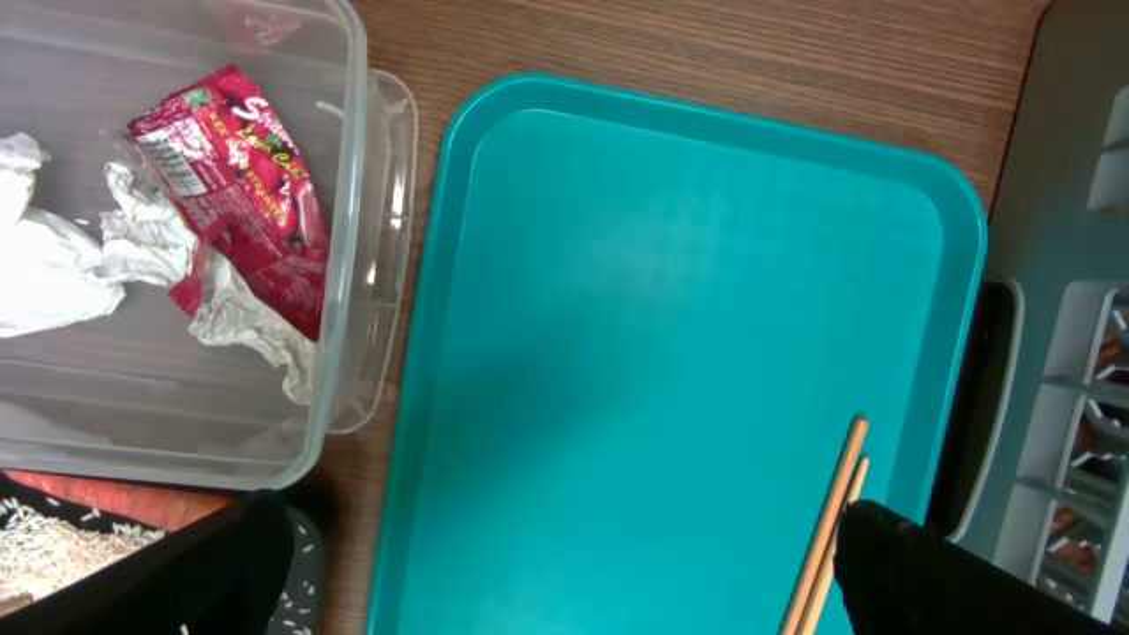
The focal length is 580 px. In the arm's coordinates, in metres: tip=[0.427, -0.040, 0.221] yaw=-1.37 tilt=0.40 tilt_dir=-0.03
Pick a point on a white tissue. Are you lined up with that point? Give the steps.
White tissue: at (53, 297)
Where the gripper would land: (526, 353)
Gap right in the picture: about -0.232 m
Gap up in the picture: about 0.031 m
Picture right, in the arm's axes = (cos(yaw), sin(yaw)) = (cos(-1.37), sin(-1.37)) = (0.199, -0.980)
Picture up, in the arm's axes = (-sin(yaw), cos(yaw)) = (0.980, 0.199)
Move = gap right * picture right + gap up * picture up = -0.232 * (0.199, -0.980) + 0.031 * (0.980, 0.199) = (-0.016, 0.234) m
Goal = tip + move = (0.427, -0.040) + (-0.016, 0.234) = (0.411, 0.194) m
Length of the move = sqrt((-0.016)^2 + 0.234^2) = 0.235 m
Lined up (within 0.02 m)? 0.235 >= 0.02, so no
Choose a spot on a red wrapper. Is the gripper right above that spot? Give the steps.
Red wrapper: at (214, 140)
Where the gripper would land: (526, 353)
Gap right in the picture: about -0.149 m
Gap up in the picture: about 0.106 m
Picture right, in the arm's axes = (cos(yaw), sin(yaw)) = (cos(-1.37), sin(-1.37)) = (0.199, -0.980)
Picture up, in the arm's axes = (-sin(yaw), cos(yaw)) = (0.980, 0.199)
Move = gap right * picture right + gap up * picture up = -0.149 * (0.199, -0.980) + 0.106 * (0.980, 0.199) = (0.074, 0.167) m
Goal = tip + move = (0.427, -0.040) + (0.074, 0.167) = (0.501, 0.127) m
Length of the move = sqrt(0.074^2 + 0.167^2) = 0.183 m
Lined up (within 0.02 m)? 0.183 >= 0.02, so no
